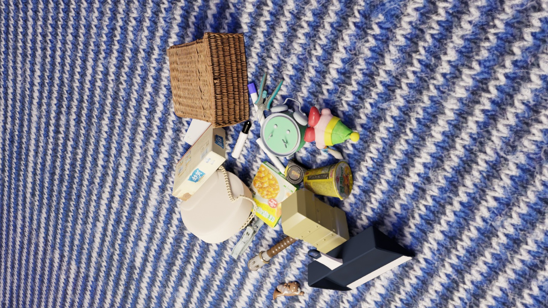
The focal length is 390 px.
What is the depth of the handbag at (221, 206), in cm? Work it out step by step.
Opposite edges: (192, 233), (245, 184)
Physical size: about 21.7 cm
Size in the image = sqrt((245 - 192)^2 + (233 - 184)^2) = 72 px
Depth = focal length * physical size / size in the image = 390 * 21.7 / 72 = 117.5 cm
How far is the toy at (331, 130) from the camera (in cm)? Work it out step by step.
Opposite edges: (312, 106), (356, 142)
Physical size: about 14.7 cm
Size in the image = sqrt((356 - 312)^2 + (142 - 106)^2) = 57 px
Depth = focal length * physical size / size in the image = 390 * 14.7 / 57 = 100.6 cm
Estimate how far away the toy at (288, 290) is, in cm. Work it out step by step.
Opposite edges: (272, 297), (304, 292)
Physical size: about 10.0 cm
Size in the image = sqrt((304 - 272)^2 + (297 - 292)^2) = 32 px
Depth = focal length * physical size / size in the image = 390 * 10.0 / 32 = 121.9 cm
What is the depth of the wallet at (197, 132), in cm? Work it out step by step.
Opposite edges: (205, 121), (186, 142)
Physical size: about 9.1 cm
Size in the image = sqrt((205 - 186)^2 + (142 - 121)^2) = 28 px
Depth = focal length * physical size / size in the image = 390 * 9.1 / 28 = 126.8 cm
